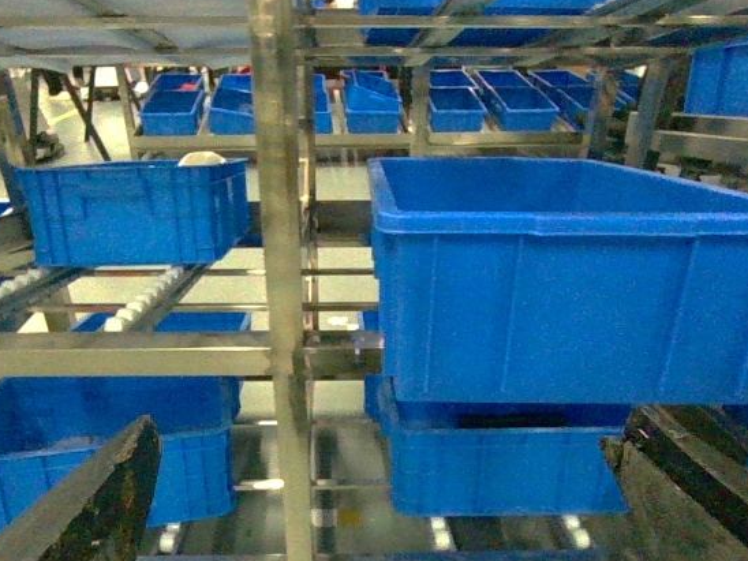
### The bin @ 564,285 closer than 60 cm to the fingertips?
yes

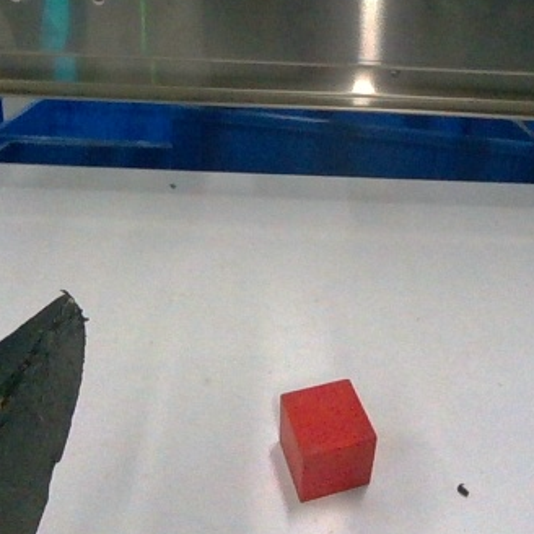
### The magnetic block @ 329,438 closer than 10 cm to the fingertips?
no

